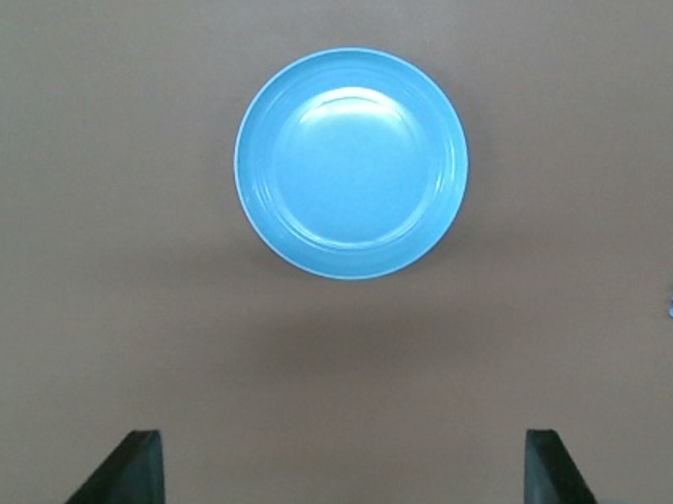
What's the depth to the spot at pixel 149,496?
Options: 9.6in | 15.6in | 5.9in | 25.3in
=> 5.9in
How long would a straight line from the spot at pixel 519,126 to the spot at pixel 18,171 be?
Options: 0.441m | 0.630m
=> 0.441m
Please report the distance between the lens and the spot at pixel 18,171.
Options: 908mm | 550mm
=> 550mm
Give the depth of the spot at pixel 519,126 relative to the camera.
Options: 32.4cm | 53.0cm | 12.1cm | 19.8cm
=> 53.0cm
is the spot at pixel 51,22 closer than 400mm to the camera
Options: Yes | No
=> No
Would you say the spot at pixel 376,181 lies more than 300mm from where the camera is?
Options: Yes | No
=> Yes
